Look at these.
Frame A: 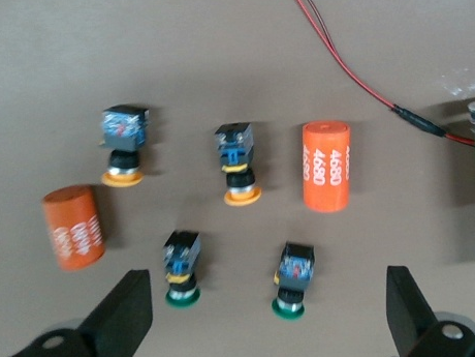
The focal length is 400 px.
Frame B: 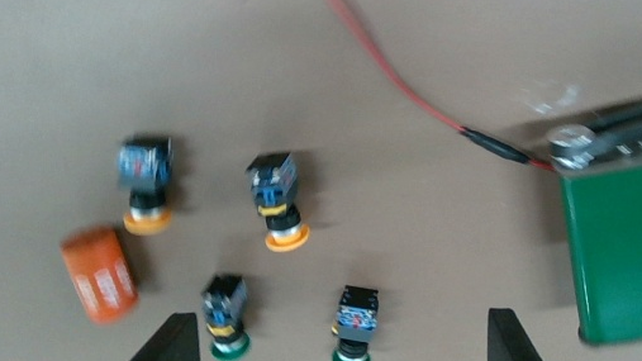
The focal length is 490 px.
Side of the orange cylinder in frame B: left.
